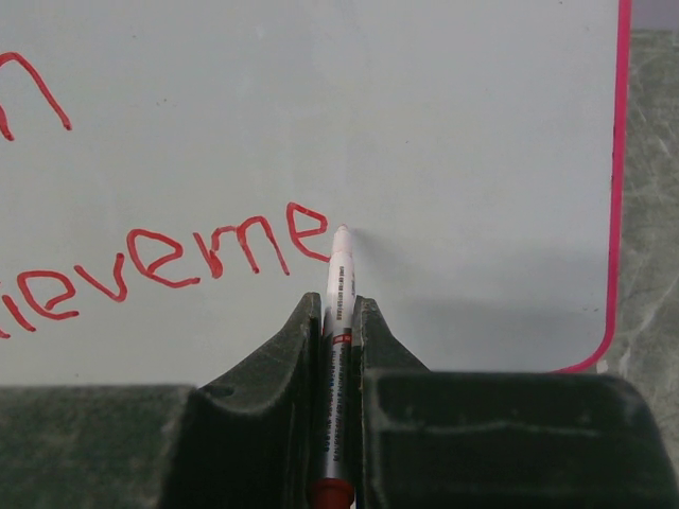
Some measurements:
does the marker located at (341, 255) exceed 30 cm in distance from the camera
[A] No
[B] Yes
A
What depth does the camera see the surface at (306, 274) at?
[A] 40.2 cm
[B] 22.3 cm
B
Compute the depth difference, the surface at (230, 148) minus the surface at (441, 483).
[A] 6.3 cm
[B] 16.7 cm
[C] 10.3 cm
B
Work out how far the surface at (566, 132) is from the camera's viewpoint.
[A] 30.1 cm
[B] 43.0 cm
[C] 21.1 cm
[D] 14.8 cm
C
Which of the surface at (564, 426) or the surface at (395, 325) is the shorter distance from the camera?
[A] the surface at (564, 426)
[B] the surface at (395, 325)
A
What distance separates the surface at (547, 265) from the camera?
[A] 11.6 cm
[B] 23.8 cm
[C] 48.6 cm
B
